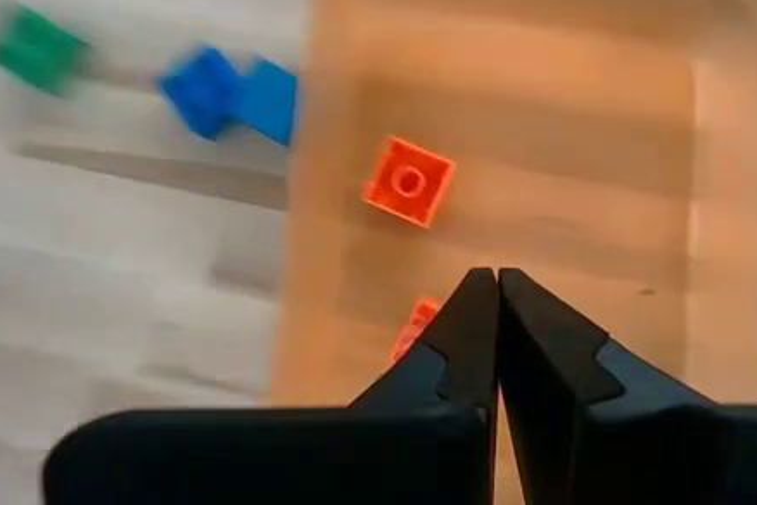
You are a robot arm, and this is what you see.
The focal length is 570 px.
The tiny blue block at <201, 87> has a width of 3.3 centimeters.
The small orange cube at <408, 184> measures 3.2 centimeters across.
